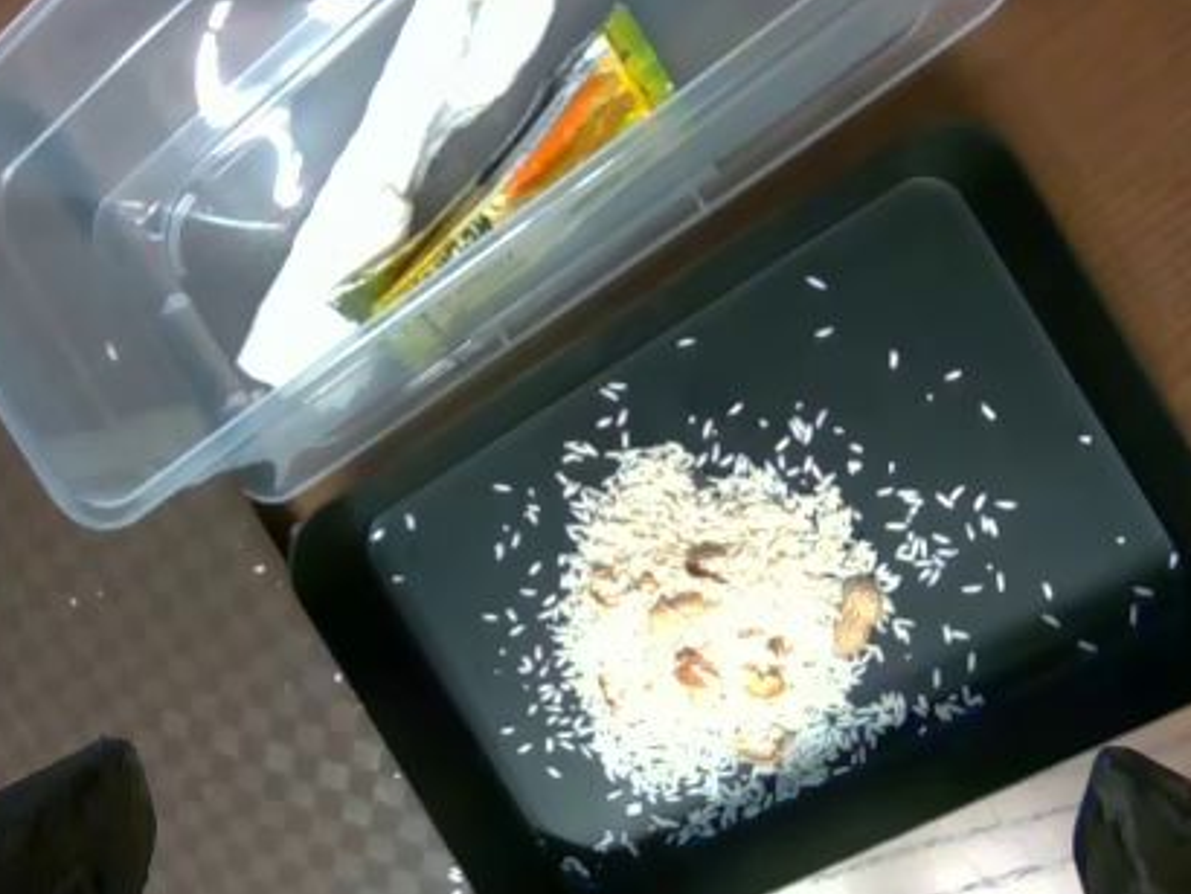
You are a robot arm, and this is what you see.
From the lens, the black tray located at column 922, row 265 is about 306 mm away.
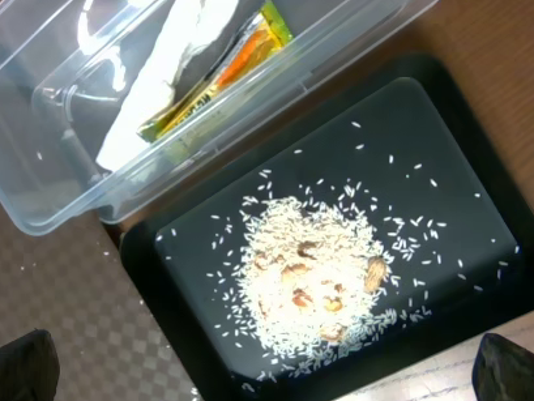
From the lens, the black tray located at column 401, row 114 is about 306 mm away.
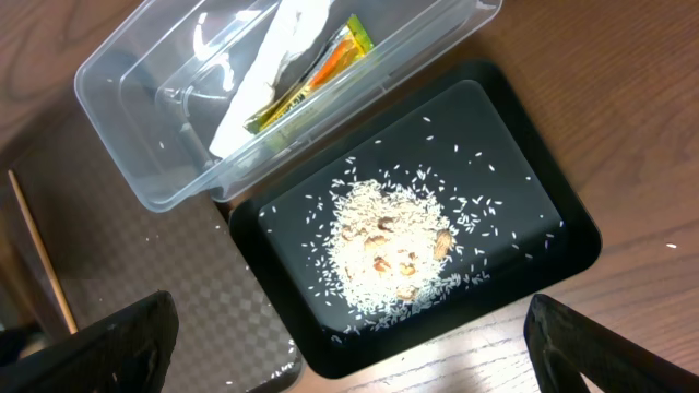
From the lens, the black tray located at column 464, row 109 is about 306 mm away.
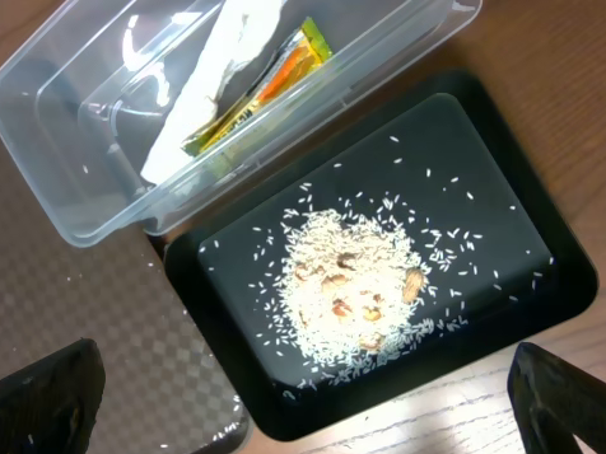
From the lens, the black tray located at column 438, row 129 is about 306 mm away.
